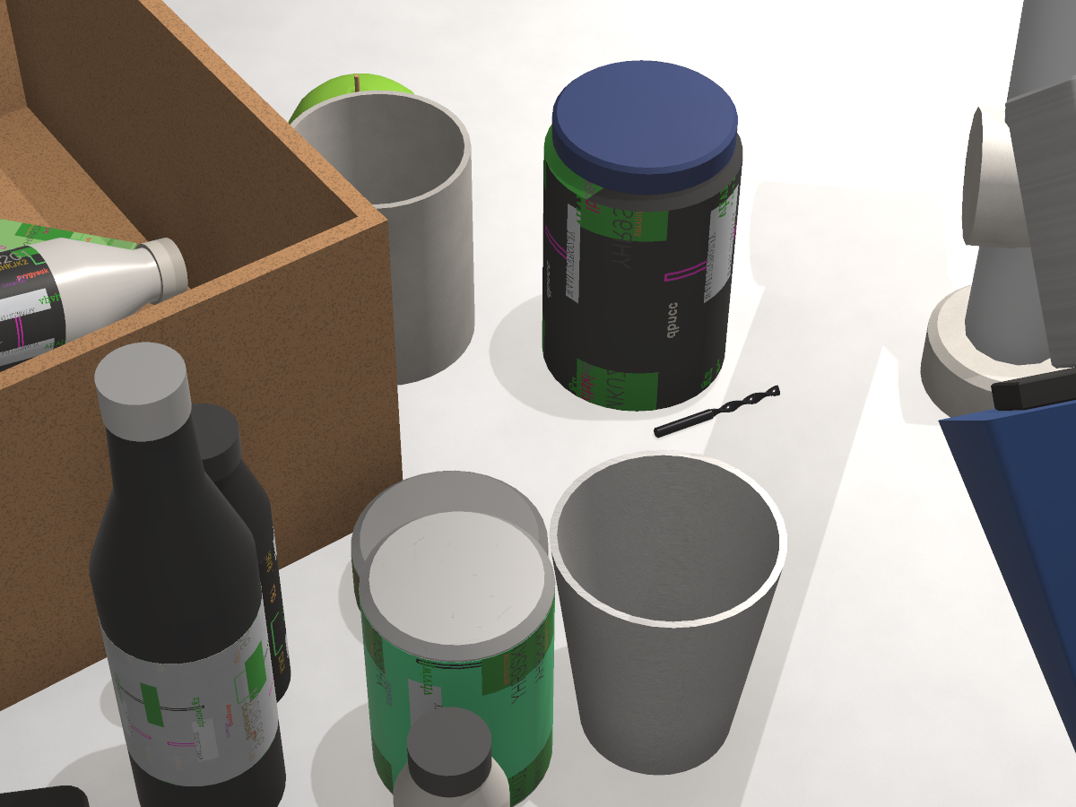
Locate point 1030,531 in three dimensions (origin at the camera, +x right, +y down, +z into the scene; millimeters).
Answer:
(102, 26, 440)

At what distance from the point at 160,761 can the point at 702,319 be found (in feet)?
1.084

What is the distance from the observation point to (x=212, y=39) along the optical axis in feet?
4.054

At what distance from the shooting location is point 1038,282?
1.541ft

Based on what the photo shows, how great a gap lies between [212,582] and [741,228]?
45.6cm

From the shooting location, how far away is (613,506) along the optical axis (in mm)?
855

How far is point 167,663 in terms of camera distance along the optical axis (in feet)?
2.509

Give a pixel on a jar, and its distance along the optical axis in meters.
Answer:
(639, 234), 0.935 meters

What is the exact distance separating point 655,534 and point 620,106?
7.91 inches

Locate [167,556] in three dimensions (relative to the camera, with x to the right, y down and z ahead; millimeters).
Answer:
(-128, 53, 737)

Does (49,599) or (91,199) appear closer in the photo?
(49,599)

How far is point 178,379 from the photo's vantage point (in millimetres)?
702

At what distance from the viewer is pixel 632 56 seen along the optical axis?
1.226m

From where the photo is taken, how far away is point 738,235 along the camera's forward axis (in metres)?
1.113

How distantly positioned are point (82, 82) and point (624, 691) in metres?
0.460

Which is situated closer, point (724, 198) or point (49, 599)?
point (49, 599)

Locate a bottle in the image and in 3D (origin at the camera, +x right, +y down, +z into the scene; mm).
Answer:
(78, 290), at (-208, -51, 967)

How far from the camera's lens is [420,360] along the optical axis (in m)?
1.026
